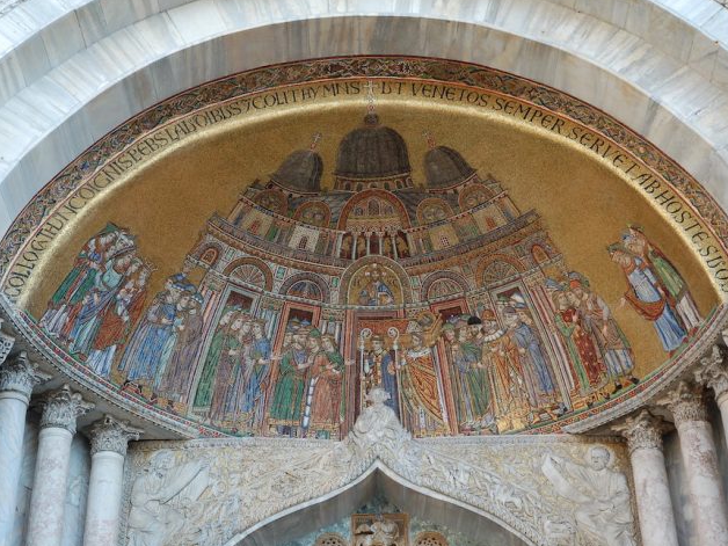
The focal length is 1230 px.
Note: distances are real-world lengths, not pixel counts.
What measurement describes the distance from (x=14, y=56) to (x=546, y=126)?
14.7 feet

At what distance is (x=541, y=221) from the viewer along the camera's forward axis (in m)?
11.3

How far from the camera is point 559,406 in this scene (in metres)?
11.4

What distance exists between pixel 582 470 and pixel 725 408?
173 cm

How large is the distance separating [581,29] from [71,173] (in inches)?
177

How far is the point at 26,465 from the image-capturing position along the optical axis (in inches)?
410

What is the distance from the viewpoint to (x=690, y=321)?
10.3 m

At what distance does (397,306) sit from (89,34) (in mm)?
3916

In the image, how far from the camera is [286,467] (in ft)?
37.1

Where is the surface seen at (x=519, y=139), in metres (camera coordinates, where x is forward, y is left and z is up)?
(10.89, -1.39, 1.18)

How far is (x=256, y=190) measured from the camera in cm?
1133

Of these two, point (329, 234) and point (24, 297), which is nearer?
point (24, 297)

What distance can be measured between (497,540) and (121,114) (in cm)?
504

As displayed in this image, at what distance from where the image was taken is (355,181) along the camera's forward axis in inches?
457

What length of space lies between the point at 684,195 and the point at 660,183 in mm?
252

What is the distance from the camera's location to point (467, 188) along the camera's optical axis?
11387 millimetres

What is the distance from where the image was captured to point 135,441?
11333 mm

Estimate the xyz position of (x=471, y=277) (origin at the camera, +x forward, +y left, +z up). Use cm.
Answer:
(1176, -103, -4)

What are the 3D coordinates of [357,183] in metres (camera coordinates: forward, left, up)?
(11.62, 0.06, 0.84)

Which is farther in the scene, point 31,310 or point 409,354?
point 409,354
